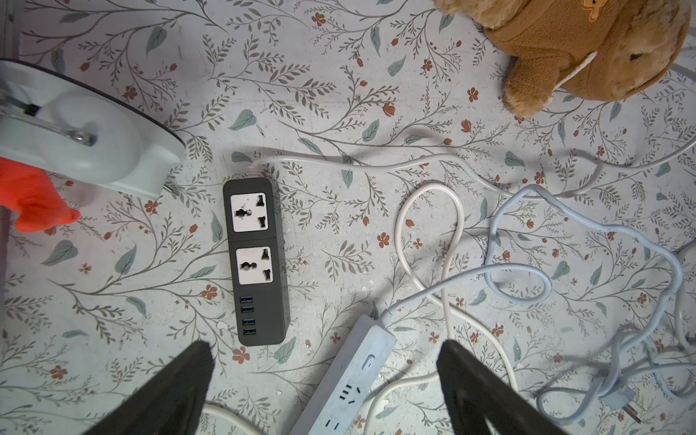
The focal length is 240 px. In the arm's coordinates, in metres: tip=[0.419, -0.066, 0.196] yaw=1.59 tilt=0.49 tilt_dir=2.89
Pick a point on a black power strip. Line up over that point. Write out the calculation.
Black power strip: at (256, 260)
Where the gripper would land: (308, 263)
Gap right in the image ≈ -0.053 m
Gap up in the image ≈ 0.011 m
Image right, in the arm's axes = (cos(yaw), sin(yaw)) = (cos(1.59), sin(1.59)) = (-0.019, 1.000)
Image up, in the arm's axes = (-sin(yaw), cos(yaw)) = (-1.000, -0.019)
Move = gap right · image right + gap up · image up = -0.053 · (-0.019, 1.000) + 0.011 · (-1.000, -0.019) = (-0.010, -0.053) m
New position = tip + move = (0.419, -0.066) + (-0.010, -0.053) = (0.409, -0.119) m
Distance to move = √((-0.010)² + (-0.053)²) = 0.054 m
Already lined up (within 0.02 m)? 0.054 ≥ 0.02, so no
